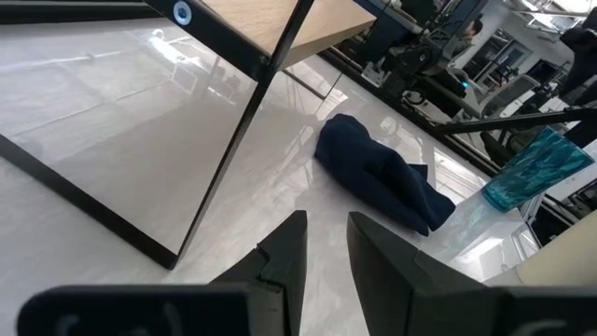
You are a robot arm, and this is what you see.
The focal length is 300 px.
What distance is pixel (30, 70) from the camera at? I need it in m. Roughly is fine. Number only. 0.21
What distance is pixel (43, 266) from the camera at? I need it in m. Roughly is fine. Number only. 0.14
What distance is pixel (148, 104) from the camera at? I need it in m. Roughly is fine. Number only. 0.25
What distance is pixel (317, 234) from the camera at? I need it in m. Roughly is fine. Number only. 0.25
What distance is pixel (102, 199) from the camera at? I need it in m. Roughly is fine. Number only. 0.18
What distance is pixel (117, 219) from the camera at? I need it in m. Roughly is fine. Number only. 0.18
